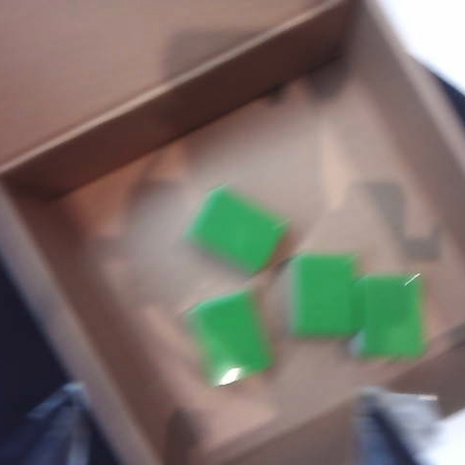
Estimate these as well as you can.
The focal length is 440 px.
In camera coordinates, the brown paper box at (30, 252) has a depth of 195 mm.
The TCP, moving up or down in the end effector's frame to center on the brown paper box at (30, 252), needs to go 23 mm down.
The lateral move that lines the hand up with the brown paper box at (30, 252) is 93 mm to the left.
